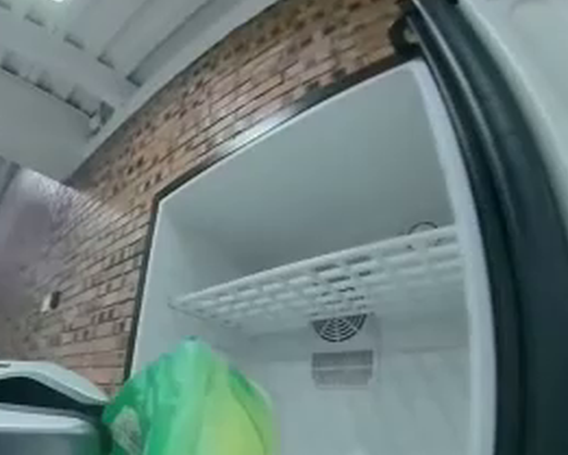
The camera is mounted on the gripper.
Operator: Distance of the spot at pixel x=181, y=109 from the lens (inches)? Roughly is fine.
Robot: about 56 inches
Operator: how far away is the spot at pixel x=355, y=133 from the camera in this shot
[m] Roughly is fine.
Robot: about 0.37 metres
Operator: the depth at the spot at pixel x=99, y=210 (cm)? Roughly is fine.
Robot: about 155 centimetres
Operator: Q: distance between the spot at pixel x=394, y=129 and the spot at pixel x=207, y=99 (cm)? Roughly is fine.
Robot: about 112 centimetres
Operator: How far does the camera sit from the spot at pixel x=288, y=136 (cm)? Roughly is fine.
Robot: about 38 centimetres
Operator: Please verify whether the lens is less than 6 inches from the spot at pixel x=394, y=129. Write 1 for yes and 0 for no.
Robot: 0
